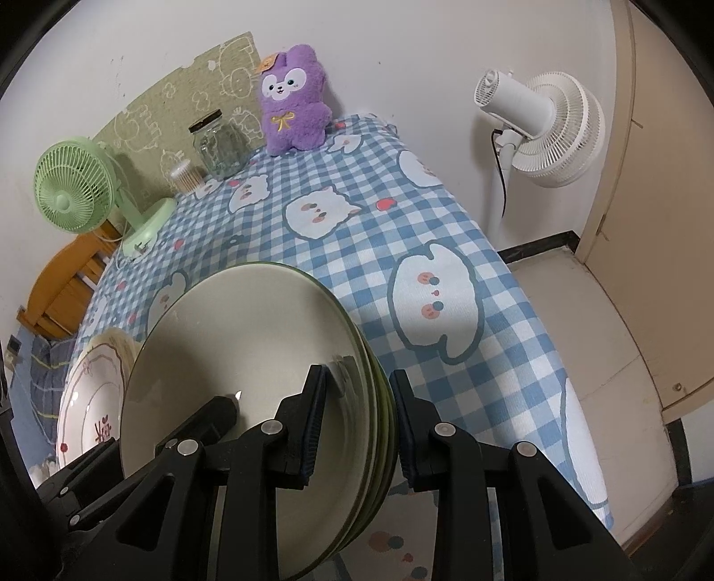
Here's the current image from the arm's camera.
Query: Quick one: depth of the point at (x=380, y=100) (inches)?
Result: 18.9 inches
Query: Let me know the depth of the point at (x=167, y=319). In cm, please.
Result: 11.6 centimetres
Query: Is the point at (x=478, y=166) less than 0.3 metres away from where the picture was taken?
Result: no
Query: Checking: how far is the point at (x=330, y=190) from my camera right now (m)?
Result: 0.325 metres
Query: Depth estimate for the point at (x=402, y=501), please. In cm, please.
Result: 13.1 centimetres
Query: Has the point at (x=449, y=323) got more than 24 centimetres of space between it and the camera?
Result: no
